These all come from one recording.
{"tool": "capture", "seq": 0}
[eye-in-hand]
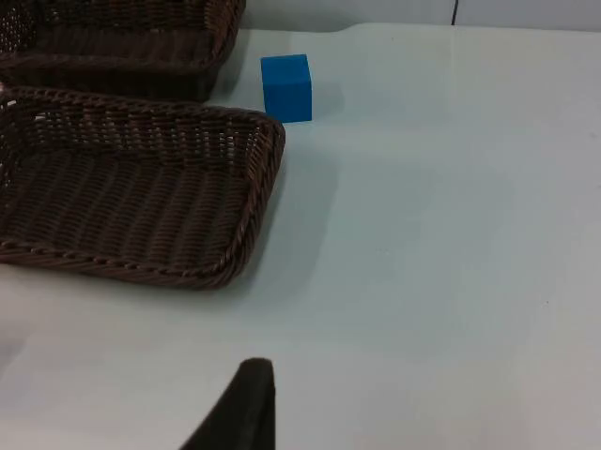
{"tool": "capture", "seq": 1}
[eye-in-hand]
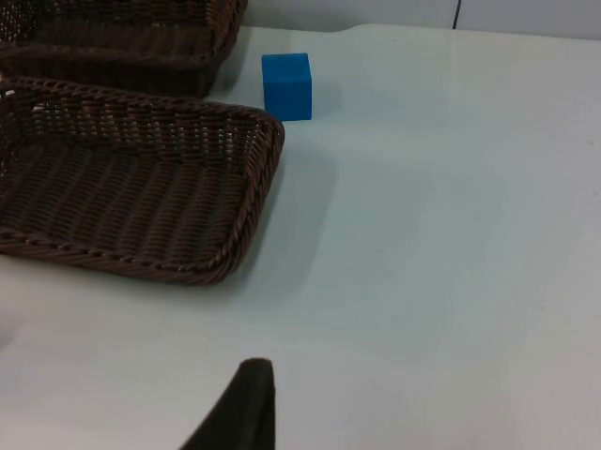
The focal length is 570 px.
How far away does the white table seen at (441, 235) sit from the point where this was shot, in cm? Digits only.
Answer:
50.2
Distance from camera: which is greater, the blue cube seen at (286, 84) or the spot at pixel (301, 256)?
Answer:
blue cube seen at (286, 84)
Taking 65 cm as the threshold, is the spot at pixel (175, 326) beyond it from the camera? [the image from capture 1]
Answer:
No
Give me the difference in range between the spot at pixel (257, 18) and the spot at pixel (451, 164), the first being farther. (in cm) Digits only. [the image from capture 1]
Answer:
18.2
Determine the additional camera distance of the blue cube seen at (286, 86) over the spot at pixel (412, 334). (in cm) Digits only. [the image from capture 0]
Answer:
13.5
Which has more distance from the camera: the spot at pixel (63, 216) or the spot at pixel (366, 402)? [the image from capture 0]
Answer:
spot at pixel (63, 216)
